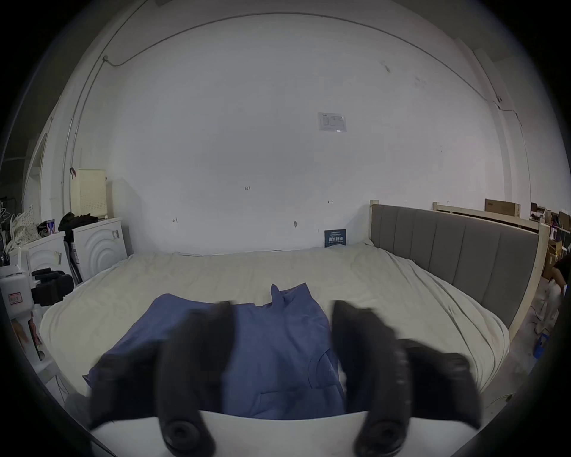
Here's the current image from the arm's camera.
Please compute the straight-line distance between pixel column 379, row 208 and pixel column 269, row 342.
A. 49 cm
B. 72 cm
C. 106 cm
C
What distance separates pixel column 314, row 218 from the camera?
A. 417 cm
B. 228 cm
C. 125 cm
C
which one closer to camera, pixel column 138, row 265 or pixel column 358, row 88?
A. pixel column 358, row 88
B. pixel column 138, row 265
B
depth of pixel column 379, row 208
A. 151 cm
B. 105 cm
B
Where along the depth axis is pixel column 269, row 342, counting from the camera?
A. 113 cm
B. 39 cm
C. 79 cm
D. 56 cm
B
